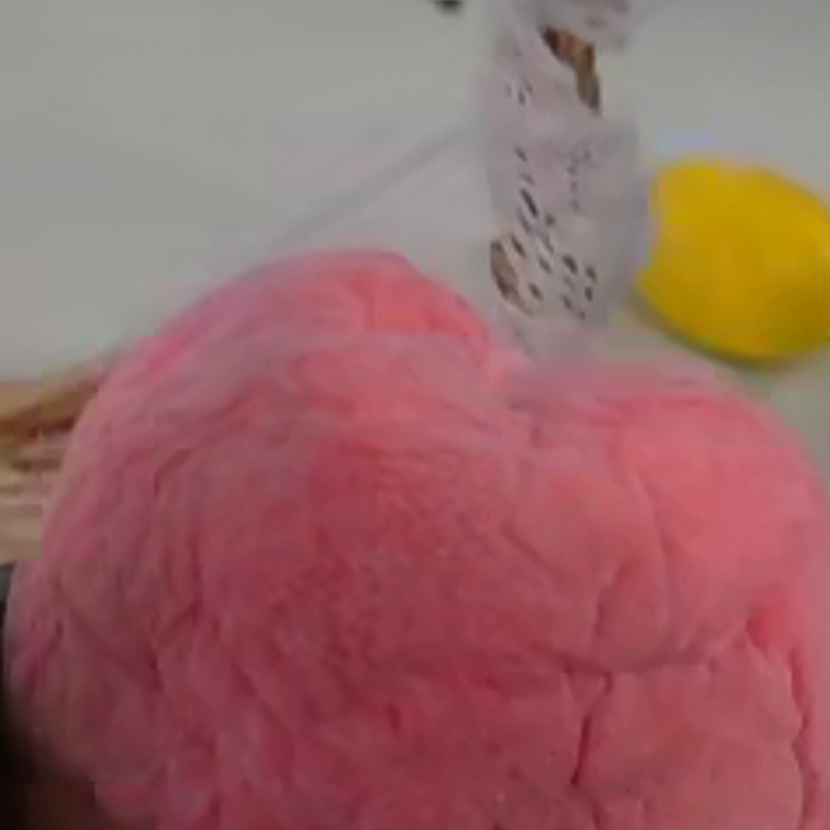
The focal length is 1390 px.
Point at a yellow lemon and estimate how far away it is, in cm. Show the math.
Pixel: (754, 260)
Edges: (738, 360), (768, 170)
Apparent size = √((768 - 738)² + (360 - 170)²) = 192 px
Physical size ≈ 5.4 cm
Distance from the camera = focal length × physical size / apparent size = 1390 × 5.4 / 192 = 39.1 cm
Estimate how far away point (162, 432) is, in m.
0.07
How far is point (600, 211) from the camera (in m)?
0.19
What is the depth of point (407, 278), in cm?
8.3
